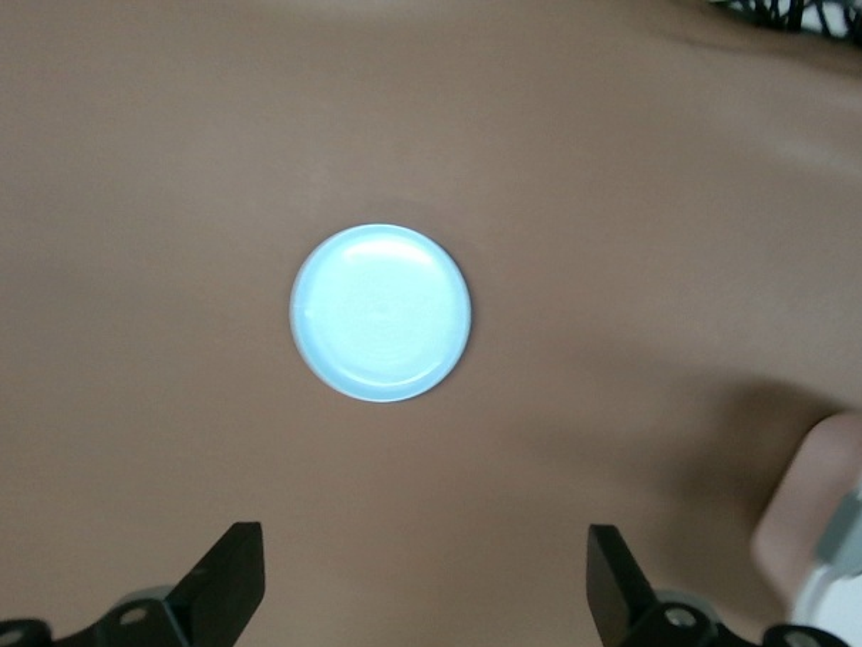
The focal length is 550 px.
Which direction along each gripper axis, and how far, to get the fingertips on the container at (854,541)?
Right: 32.0 centimetres, down: 11.3 centimetres, forward: 25.7 centimetres
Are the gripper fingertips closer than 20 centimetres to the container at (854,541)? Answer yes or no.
No
